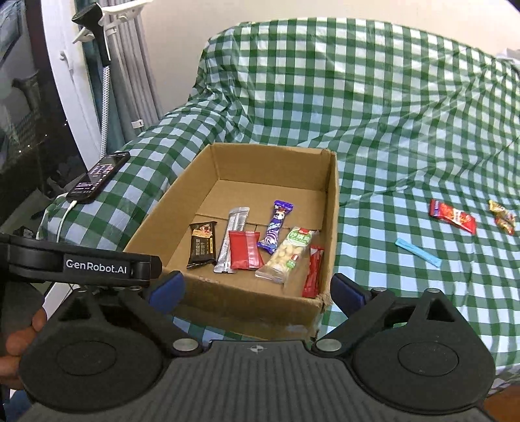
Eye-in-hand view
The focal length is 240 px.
If the green checked cloth at pixel (418, 113) were picked up and set down at the red packet at pixel (246, 257), it would have traveled across the image to the left.
For the green checked cloth at pixel (418, 113) versus the red packet at pixel (246, 257) in the camera frame, the vertical direction is up.
